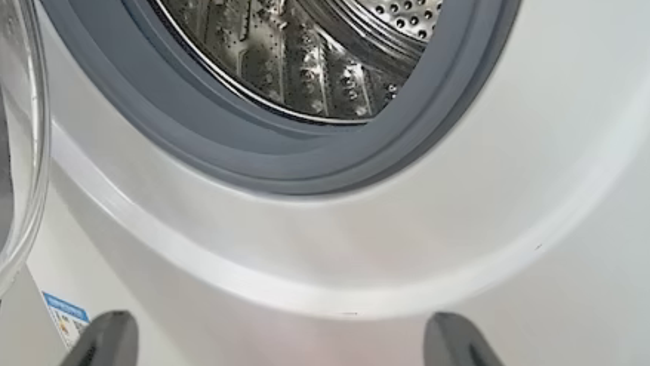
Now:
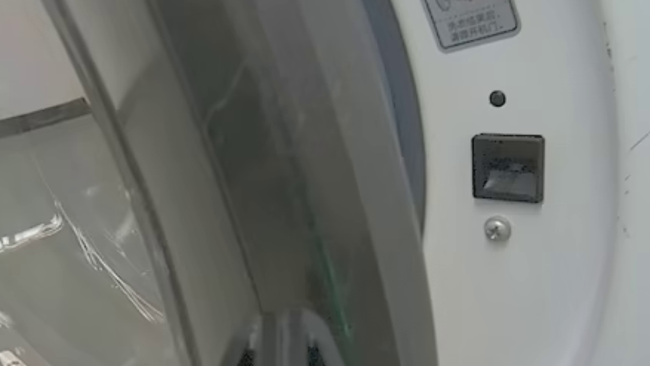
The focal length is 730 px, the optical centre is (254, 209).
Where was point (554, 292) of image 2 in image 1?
[646, 5]
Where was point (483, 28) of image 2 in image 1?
out of view
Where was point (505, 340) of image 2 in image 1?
[596, 58]
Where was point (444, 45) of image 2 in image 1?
out of view
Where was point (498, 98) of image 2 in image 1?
out of view
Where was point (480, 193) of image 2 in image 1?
out of view
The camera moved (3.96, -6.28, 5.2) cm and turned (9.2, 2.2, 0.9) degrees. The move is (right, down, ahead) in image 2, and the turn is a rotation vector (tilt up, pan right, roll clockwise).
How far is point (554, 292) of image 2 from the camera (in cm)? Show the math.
Match in image 1: (646, 5)
Lens distortion: small
With the camera's turn undone = (646, 5) rotated by (-9.2, -2.2, -0.9) degrees = (597, 124)
Disparity in y = 124 − 292 = -168 px
Pixels from centre = 124 − 209 = -85 px
Depth = (focal length × move down − pixels from centre × move ahead) / disparity = (730 × (-6.28) − (-85) × 5.2) / (-168) = (-4584.4 − (-442)) / (-168) = -4142.4 / (-168) = 24.7 cm
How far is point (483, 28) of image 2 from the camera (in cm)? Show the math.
Match in image 1: out of view, so can't triangulate
Depth by eye ≈ 22.1 cm
